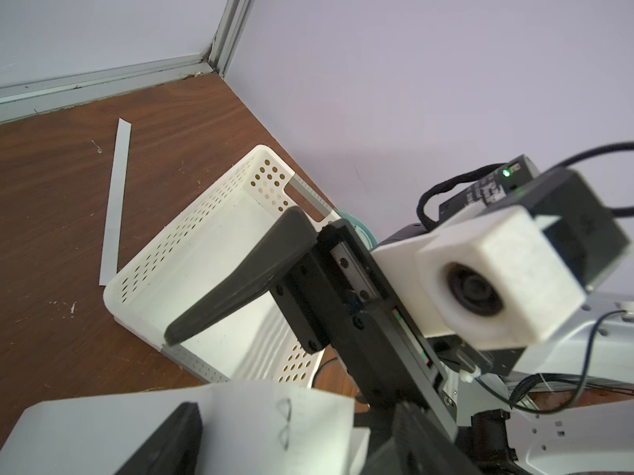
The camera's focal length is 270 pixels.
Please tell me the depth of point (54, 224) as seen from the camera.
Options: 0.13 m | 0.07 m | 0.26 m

0.26 m

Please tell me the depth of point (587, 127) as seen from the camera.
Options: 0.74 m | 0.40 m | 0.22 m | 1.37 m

0.40 m

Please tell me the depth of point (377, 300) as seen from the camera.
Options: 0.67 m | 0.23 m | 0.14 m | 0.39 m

0.14 m

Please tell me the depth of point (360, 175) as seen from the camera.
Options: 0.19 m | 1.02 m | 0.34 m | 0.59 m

0.59 m

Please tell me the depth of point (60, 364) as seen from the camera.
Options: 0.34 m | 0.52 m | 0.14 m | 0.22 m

0.22 m

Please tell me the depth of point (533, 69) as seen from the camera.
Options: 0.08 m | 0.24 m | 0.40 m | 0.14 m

0.40 m

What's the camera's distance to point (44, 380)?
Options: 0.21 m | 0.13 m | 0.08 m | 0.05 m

0.21 m

